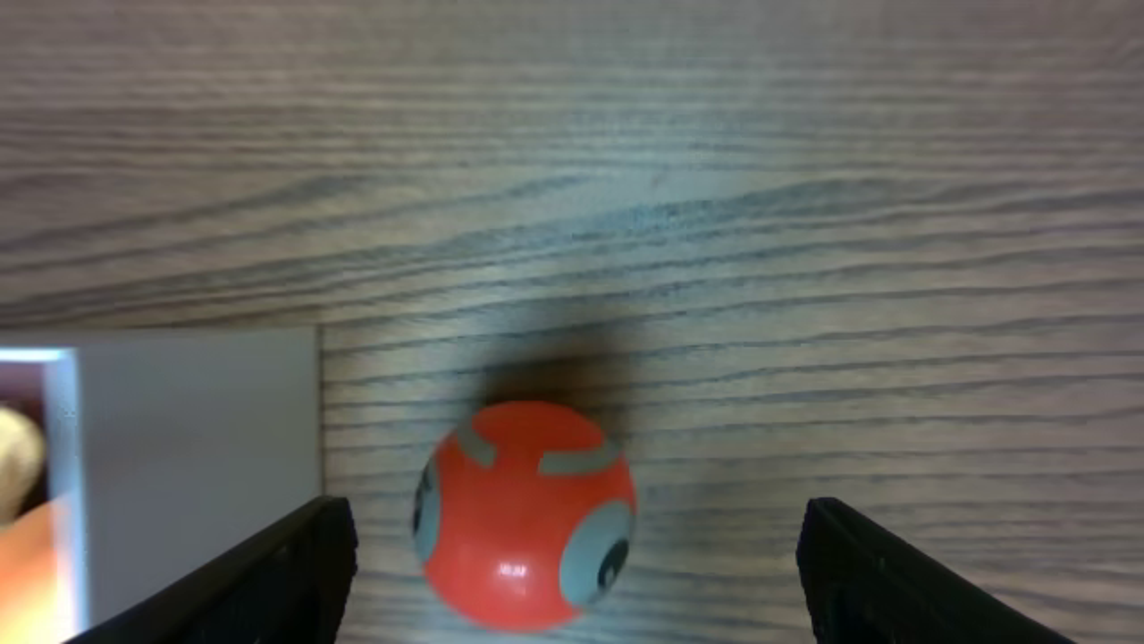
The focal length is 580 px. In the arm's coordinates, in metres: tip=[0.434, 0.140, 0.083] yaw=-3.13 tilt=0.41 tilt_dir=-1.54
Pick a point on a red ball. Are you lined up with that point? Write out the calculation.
Red ball: at (526, 491)
Spot straight below the gripper: (568, 465)
Offset right in the image ~ -0.009 m
Offset up in the image ~ -0.005 m
Image right, in the arm's axes = (cos(yaw), sin(yaw)) = (cos(-3.13), sin(-3.13)) = (-1.000, -0.012)
Image up, in the arm's axes = (-sin(yaw), cos(yaw)) = (0.012, -1.000)
Move = offset right * image right + offset up * image up = -0.009 * (-1.000, -0.012) + (-0.005) * (0.012, -1.000) = (0.009, 0.005) m
Goal = tip + move = (0.434, 0.140) + (0.009, 0.005) = (0.443, 0.145) m
Length of the move = sqrt(0.009**2 + 0.005**2) = 0.010 m
Lined up (within 0.02 m)? 0.010 < 0.02, so yes
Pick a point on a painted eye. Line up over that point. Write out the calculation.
Painted eye: at (594, 557)
Spot straight below the gripper: (568, 465)
Offset right in the image ~ 0.006 m
Offset up in the image ~ -0.021 m
Image right, in the arm's axes = (cos(yaw), sin(yaw)) = (cos(-3.13), sin(-3.13)) = (-1.000, -0.012)
Image up, in the arm's axes = (-sin(yaw), cos(yaw)) = (0.012, -1.000)
Move = offset right * image right + offset up * image up = 0.006 * (-1.000, -0.012) + (-0.021) * (0.012, -1.000) = (-0.006, 0.021) m
Goal = tip + move = (0.434, 0.140) + (-0.006, 0.021) = (0.428, 0.161) m
Length of the move = sqrt((-0.006)**2 + 0.021**2) = 0.022 m
Lined up before moving (within 0.02 m)? 0.022 >= 0.02, so no
